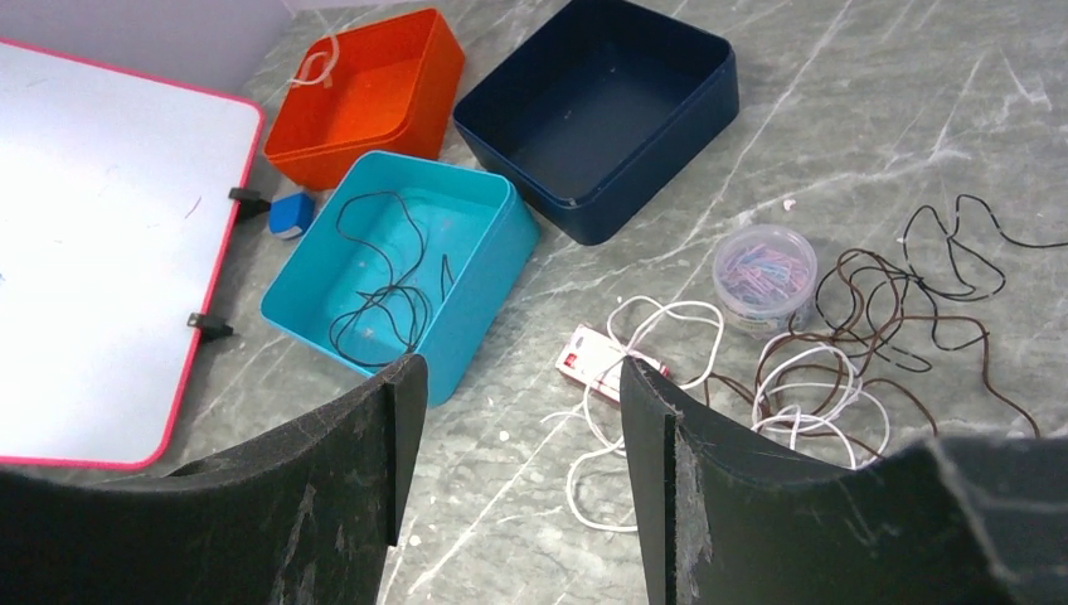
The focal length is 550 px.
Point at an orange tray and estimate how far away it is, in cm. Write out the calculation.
Pixel: (379, 107)
Endpoints: (273, 128), (459, 75)
Size in the image = √((459 - 273)² + (128 - 75)²) = 193 px
True size ≈ 21.3 cm
Depth = focal length × true size / size in the image = 550 × 21.3 / 193 = 60.7 cm
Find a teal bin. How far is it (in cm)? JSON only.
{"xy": [391, 286], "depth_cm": 48.9}
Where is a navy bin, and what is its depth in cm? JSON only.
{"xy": [606, 101], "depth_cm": 51.1}
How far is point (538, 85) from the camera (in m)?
0.53
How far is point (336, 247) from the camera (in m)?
0.51
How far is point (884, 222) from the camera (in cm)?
36.7
